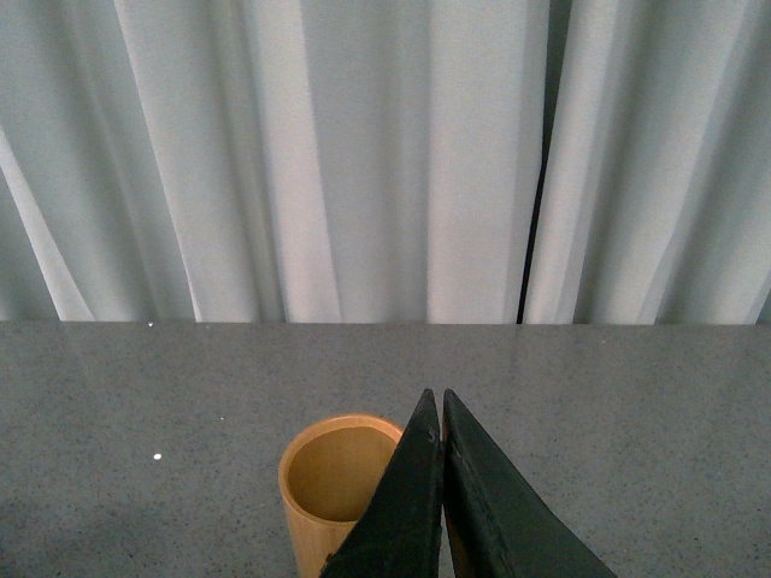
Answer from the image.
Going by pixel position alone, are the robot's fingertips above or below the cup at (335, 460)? above
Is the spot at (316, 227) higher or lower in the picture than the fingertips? higher
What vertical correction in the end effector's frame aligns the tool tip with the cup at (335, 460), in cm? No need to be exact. down 17
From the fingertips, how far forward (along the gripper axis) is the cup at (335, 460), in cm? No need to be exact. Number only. 13
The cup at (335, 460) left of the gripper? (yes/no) yes
